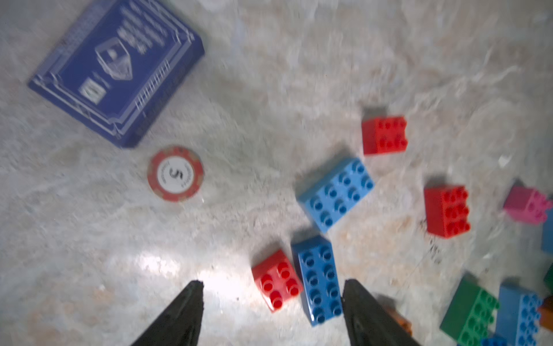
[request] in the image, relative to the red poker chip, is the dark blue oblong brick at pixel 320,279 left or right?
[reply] right
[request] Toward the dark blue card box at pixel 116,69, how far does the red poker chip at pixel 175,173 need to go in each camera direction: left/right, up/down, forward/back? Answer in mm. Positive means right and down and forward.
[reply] -24, -62, -27
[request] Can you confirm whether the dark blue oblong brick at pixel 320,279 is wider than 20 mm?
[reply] yes
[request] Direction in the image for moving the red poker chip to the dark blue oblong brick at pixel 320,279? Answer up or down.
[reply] down
